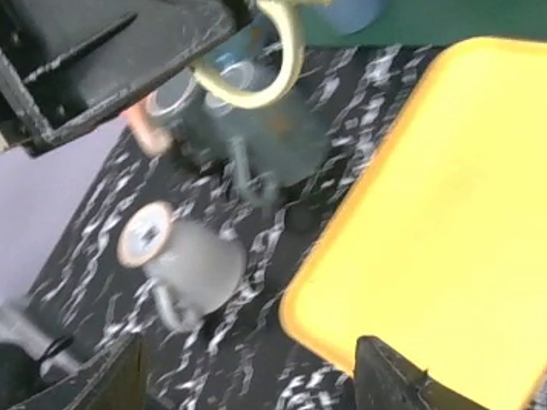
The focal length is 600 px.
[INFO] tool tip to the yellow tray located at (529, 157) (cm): 38.4
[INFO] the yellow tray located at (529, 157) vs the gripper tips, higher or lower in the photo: higher
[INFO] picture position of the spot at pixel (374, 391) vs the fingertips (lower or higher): lower
